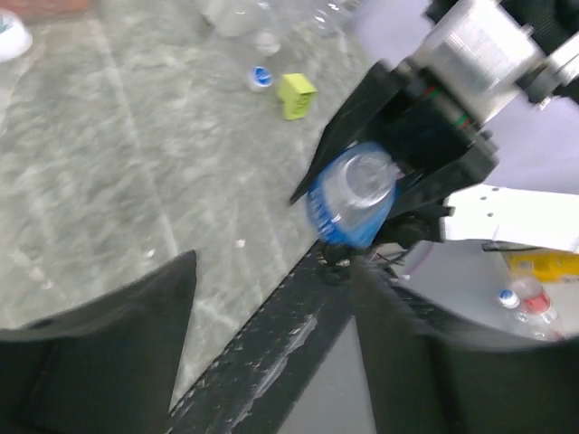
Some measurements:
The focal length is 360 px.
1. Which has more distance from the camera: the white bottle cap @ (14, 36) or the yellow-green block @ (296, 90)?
the yellow-green block
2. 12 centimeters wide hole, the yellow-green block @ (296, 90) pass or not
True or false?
true
